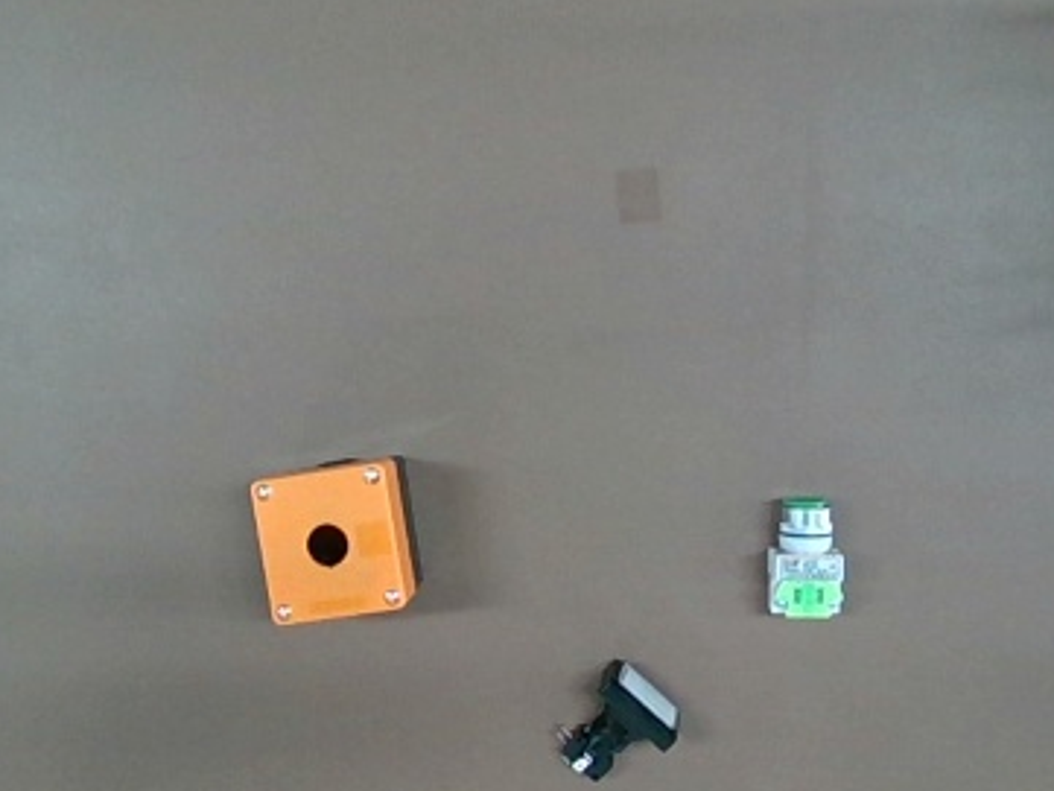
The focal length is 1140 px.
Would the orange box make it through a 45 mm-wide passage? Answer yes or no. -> No.
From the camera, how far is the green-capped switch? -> Roughly 610 mm.
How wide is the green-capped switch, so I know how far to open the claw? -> Roughly 39 mm.
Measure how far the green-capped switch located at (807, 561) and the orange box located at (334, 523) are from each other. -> Roughly 252 mm.
